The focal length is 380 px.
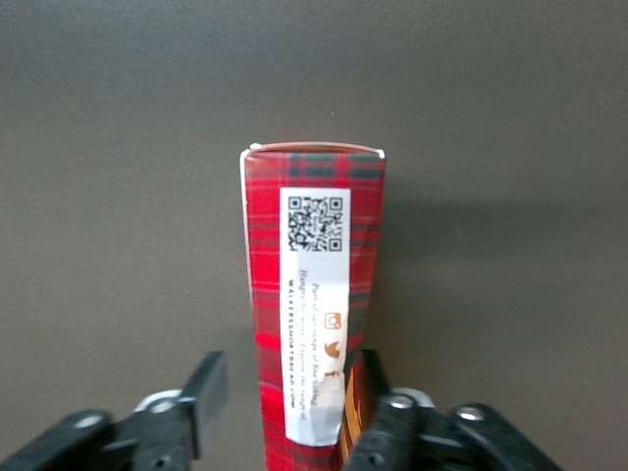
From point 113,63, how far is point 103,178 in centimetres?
6.0

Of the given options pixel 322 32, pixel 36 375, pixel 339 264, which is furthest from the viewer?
pixel 36 375

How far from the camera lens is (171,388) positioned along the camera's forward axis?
0.219m

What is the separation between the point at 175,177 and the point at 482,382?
0.207 m

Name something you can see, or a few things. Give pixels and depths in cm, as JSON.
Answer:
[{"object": "red cookie box", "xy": [312, 305], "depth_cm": 11.0}]

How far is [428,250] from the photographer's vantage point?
208 millimetres

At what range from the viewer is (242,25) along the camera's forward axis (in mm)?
197

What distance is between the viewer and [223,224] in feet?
0.682

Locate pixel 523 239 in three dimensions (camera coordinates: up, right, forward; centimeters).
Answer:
(0.0, 11.3, 20.7)

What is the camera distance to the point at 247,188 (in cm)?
11.4

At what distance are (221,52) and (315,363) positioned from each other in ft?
0.550

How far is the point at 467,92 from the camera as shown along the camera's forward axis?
199mm

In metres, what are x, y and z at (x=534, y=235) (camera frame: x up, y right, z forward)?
(0.003, 0.119, 0.207)

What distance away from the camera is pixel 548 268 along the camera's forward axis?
20.9 centimetres

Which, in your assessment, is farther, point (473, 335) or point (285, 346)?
point (473, 335)

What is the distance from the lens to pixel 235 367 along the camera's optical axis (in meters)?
0.217

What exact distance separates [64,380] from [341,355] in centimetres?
19.4

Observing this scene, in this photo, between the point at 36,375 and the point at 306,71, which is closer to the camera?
the point at 306,71
